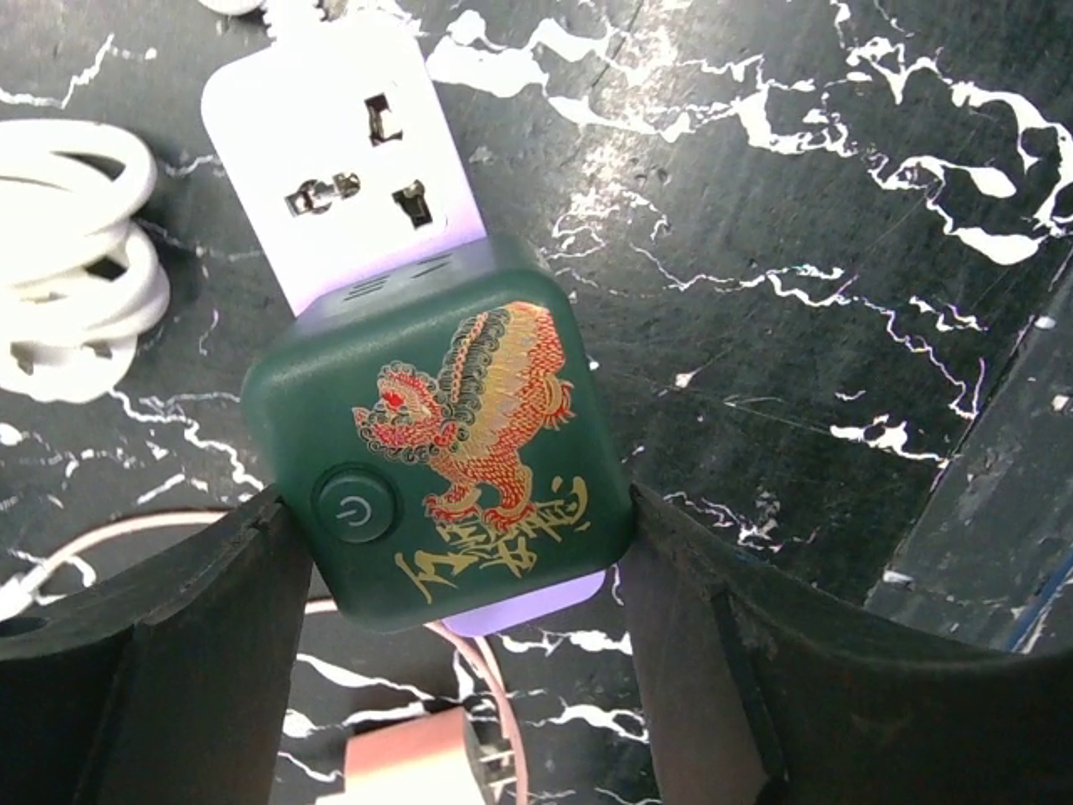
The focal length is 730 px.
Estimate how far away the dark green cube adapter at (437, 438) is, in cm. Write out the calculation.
Real size ≈ 5.4 cm
Edges: (283, 490), (594, 386)
Size in pixels = √((594 - 283)² + (490 - 386)²) = 328 px
Depth = focal length × real size / size in pixels = 730 × 5.4 / 328 = 12.0 cm
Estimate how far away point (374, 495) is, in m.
0.118
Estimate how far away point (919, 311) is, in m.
0.213
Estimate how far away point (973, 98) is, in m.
0.191
